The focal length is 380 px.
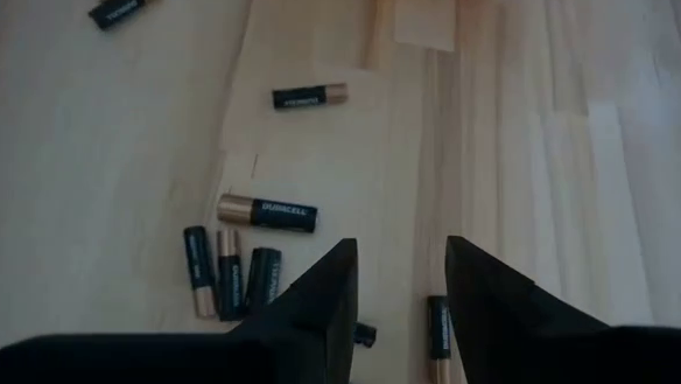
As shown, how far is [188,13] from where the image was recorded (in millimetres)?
231

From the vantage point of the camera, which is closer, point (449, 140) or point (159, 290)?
point (159, 290)

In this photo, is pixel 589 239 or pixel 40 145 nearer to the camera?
pixel 40 145

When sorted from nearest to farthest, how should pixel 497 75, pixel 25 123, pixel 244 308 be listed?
pixel 244 308
pixel 25 123
pixel 497 75

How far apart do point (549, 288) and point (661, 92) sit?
0.179m

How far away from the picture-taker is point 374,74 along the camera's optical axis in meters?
0.235

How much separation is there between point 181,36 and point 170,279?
141 millimetres

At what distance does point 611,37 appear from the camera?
10.68 inches

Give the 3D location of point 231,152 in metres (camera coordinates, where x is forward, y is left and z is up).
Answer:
(0.208, 0.059, 0.022)

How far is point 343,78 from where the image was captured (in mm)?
231

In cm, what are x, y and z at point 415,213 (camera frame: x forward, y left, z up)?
(21.1, -4.2, -1.2)

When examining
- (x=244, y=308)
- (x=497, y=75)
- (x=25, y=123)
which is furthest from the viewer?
(x=497, y=75)

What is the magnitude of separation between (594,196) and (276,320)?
237 mm

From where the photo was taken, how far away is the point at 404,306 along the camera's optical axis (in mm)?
194

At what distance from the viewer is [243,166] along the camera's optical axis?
20.7cm

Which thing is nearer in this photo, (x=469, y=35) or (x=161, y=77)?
(x=161, y=77)

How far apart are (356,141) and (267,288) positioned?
0.095m

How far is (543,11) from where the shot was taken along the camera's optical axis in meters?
0.271

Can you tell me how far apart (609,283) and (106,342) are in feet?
0.830

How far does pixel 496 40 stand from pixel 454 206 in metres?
0.128

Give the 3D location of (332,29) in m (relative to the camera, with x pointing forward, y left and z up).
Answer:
(0.241, 0.005, 0.104)

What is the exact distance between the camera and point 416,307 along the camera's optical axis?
195 millimetres

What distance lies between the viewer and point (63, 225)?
0.612 feet
